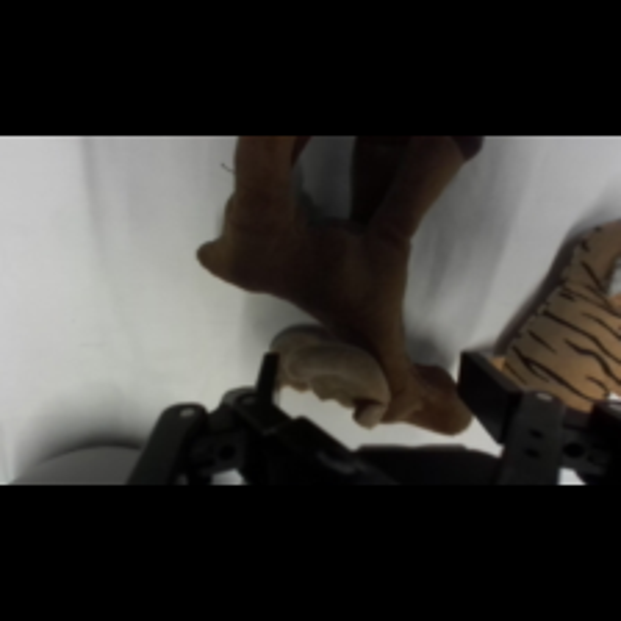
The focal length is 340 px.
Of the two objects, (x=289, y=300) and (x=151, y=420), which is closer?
(x=289, y=300)

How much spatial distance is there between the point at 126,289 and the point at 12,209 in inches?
3.00

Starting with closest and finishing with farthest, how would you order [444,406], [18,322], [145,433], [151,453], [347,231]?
[151,453] → [347,231] → [444,406] → [18,322] → [145,433]

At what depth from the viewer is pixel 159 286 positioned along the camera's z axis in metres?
0.217

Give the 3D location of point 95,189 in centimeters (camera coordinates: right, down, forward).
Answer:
(-12.7, -7.3, 19.7)

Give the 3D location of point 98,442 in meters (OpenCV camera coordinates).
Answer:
(-0.163, 0.098, 0.256)

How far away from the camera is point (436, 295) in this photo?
22.3cm

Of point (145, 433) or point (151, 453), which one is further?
point (145, 433)

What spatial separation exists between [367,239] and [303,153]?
75mm

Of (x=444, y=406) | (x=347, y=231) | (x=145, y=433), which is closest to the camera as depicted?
(x=347, y=231)

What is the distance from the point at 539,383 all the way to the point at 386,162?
0.152 metres

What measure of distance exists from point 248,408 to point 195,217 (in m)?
0.143

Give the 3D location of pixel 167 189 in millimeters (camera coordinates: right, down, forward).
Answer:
(-85, -74, 197)

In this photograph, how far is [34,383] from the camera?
9.37 inches

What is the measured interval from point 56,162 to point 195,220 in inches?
3.20

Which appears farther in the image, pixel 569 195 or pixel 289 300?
pixel 569 195

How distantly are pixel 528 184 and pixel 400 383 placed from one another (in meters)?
0.144

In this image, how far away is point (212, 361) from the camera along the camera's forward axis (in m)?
0.235

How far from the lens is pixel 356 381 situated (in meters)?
0.166

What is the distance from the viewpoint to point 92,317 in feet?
0.730

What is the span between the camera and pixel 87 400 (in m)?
0.243

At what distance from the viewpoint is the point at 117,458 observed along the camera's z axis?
23.3 centimetres

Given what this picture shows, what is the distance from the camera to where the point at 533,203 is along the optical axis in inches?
8.06
